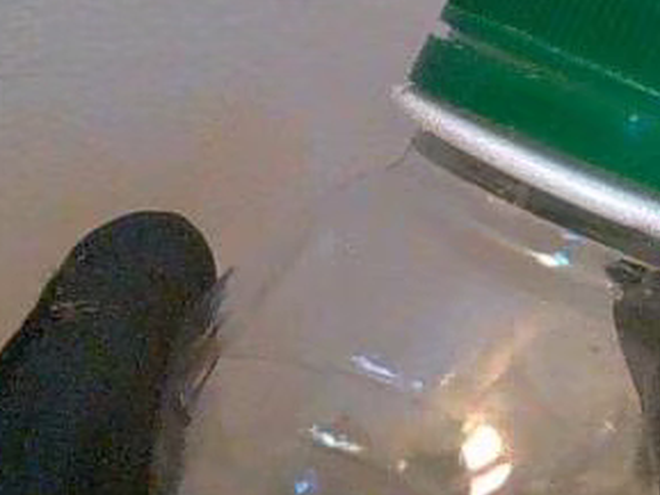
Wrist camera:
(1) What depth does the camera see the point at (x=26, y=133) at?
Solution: Approx. 19.0 cm.
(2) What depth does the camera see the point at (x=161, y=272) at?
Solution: Approx. 8.7 cm.
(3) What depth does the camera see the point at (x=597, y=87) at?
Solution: Approx. 6.8 cm.
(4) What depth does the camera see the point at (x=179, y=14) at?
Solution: Approx. 18.3 cm.
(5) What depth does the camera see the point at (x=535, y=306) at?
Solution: Approx. 7.9 cm.
